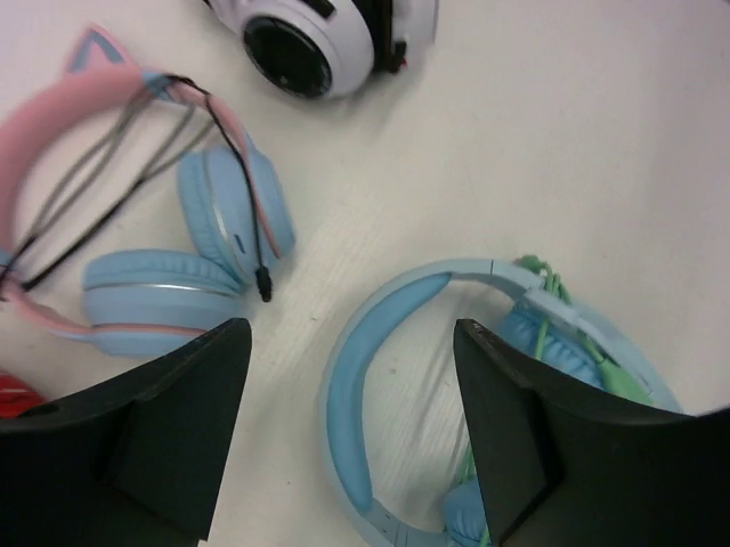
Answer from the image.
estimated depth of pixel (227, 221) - 23.6 cm
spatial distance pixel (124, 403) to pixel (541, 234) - 32.2 cm
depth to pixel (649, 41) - 39.7 cm
